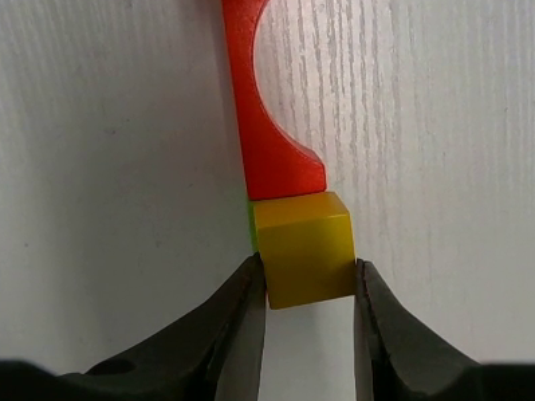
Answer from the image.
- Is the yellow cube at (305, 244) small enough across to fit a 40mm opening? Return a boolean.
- True
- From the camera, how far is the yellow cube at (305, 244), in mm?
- 141mm
